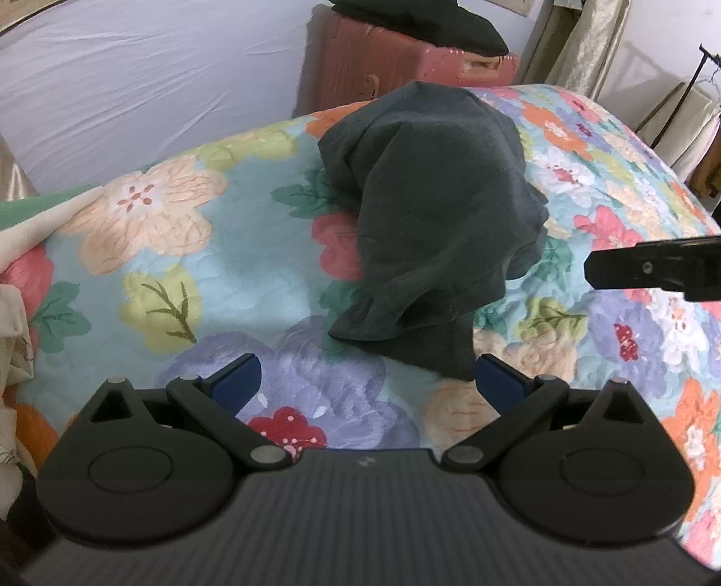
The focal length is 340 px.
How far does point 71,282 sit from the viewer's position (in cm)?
19.6

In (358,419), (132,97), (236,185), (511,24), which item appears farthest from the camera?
(511,24)

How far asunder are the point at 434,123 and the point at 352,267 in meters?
0.125

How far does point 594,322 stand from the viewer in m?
0.280

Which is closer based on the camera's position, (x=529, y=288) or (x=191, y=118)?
(x=529, y=288)

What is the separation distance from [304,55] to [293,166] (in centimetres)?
59.7

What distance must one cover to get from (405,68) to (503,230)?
47.9 cm

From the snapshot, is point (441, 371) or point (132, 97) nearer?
point (441, 371)

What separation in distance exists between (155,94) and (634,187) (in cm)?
98.4

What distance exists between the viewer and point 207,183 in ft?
0.922

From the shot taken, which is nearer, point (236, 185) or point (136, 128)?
point (236, 185)

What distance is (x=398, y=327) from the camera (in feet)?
0.711

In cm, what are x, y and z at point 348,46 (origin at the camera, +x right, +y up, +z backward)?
(-2.9, 51.5, -58.0)

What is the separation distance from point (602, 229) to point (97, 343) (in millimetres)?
554

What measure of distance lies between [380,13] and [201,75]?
39.1 cm

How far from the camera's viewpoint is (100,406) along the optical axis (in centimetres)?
6.8

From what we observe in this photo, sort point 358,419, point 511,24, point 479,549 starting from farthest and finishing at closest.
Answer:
1. point 511,24
2. point 358,419
3. point 479,549

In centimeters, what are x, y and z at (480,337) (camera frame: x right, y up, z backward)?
(9.2, -3.6, -25.4)

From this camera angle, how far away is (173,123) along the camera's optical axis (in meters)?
0.593

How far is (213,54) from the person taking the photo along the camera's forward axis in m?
0.543

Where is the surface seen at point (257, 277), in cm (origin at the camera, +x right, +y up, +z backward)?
(-7.5, 1.0, -24.0)

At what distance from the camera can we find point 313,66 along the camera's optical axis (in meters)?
0.732

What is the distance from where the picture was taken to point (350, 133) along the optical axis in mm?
256
